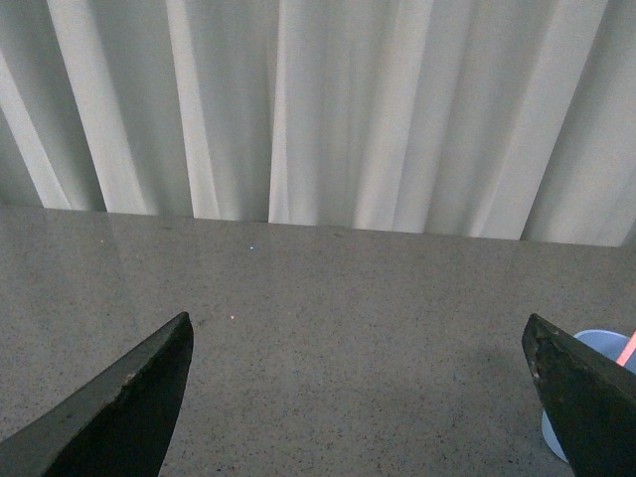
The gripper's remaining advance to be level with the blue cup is 6.8 inches.
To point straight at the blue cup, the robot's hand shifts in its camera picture down.
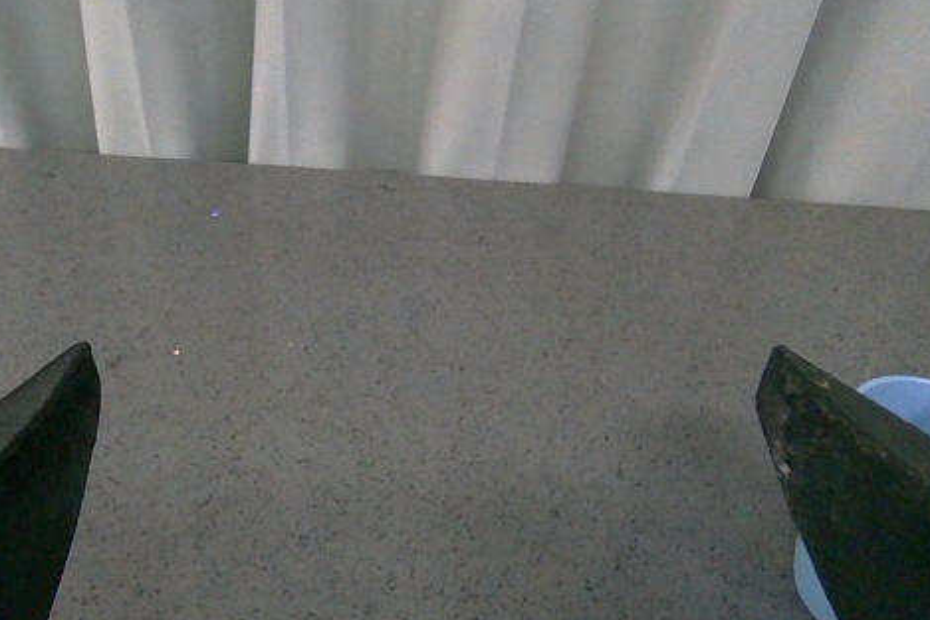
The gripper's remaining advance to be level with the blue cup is 6.8 inches.
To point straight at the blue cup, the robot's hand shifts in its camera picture down.
